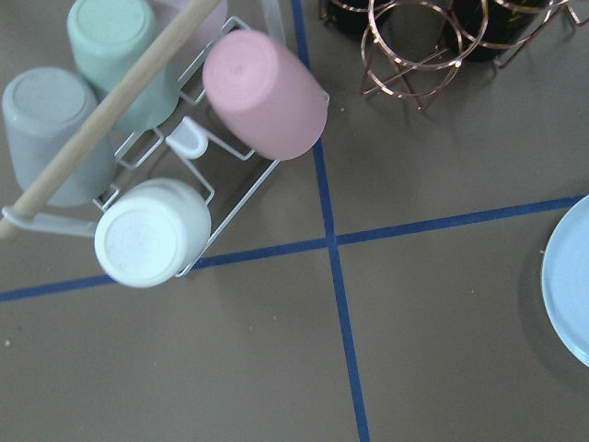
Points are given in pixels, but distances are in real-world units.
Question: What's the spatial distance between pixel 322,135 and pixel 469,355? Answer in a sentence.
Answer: The direct distance between pixel 322,135 and pixel 469,355 works out to 25.5 cm.

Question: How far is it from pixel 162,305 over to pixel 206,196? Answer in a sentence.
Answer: The direct distance between pixel 162,305 and pixel 206,196 works out to 11.7 cm.

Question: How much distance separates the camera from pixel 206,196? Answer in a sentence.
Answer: Along the camera's viewing axis, pixel 206,196 is 42.9 cm out.

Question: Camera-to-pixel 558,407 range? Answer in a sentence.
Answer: Looking through the camera, pixel 558,407 is about 40.0 cm away.

